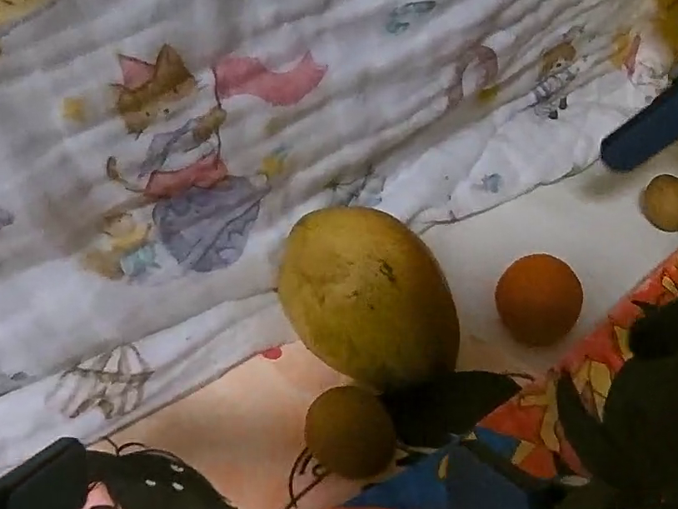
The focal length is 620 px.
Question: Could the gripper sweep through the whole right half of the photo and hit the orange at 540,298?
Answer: Yes

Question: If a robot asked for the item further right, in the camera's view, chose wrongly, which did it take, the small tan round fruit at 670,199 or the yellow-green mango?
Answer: The yellow-green mango

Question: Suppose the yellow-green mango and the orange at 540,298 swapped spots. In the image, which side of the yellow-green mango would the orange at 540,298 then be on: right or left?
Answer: Left

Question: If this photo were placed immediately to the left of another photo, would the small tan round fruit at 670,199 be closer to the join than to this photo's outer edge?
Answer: Yes

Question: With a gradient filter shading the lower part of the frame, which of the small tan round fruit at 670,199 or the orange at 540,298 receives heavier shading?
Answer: The orange

